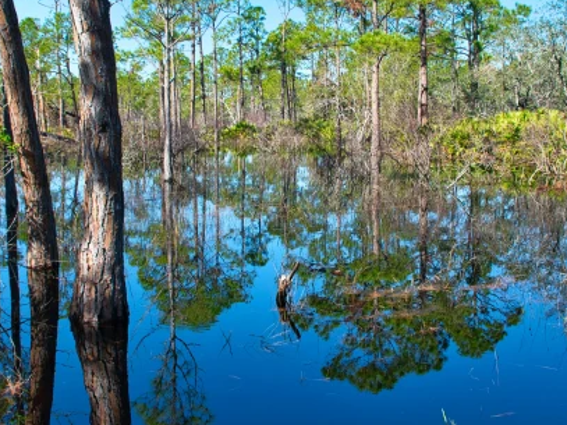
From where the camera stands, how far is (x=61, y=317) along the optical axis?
21.2 ft

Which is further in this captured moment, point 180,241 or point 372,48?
point 372,48

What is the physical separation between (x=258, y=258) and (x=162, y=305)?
2.33 m

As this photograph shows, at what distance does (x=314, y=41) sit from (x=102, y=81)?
18204 mm

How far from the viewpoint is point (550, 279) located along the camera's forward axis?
7200 mm

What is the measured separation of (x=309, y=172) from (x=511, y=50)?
10.8m

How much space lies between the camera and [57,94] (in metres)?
38.0

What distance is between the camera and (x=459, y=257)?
8342 millimetres

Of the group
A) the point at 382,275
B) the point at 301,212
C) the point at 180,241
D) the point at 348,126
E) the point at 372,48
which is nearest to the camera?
the point at 382,275

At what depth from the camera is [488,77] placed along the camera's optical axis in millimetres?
26040

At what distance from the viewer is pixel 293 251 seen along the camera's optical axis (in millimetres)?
9153

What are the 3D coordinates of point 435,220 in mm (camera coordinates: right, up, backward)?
(2658, -139, -10949)

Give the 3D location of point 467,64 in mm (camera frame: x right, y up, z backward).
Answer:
(9188, 7367, -30720)

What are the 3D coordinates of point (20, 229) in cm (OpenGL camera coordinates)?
(-437, -26, -1069)

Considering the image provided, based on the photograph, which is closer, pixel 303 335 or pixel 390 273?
pixel 303 335

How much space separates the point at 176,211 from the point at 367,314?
727 cm

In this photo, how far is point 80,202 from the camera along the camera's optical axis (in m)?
13.9

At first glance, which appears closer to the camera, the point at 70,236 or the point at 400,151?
the point at 70,236

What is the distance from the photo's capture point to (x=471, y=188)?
1455 cm

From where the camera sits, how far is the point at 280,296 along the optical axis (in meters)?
6.61

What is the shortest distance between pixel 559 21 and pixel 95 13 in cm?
2129

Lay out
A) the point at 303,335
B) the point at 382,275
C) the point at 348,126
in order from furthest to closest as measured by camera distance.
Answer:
the point at 348,126, the point at 382,275, the point at 303,335

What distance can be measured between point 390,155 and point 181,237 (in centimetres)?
1172
